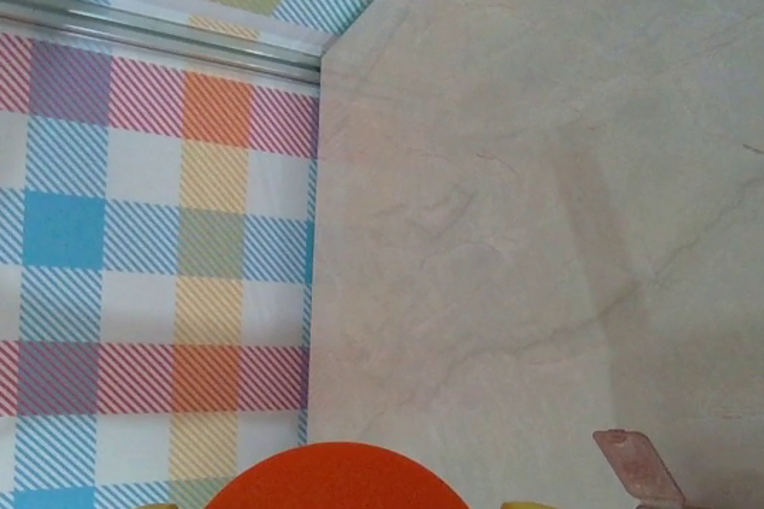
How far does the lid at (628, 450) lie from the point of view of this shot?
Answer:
24.2 cm
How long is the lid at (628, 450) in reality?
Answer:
4.1 cm
